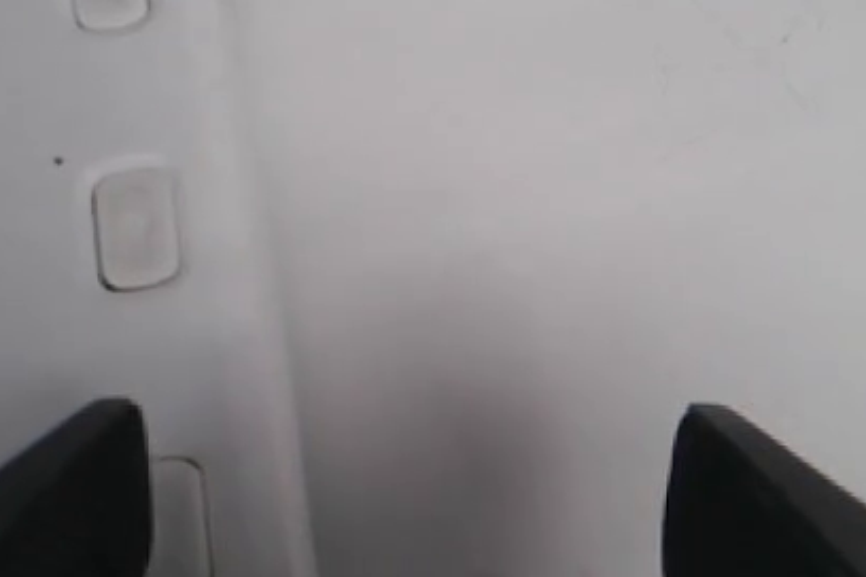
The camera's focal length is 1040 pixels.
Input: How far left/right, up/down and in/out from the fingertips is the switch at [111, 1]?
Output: left: 4.4 centimeters, up: 5.1 centimeters, forward: 6.0 centimeters
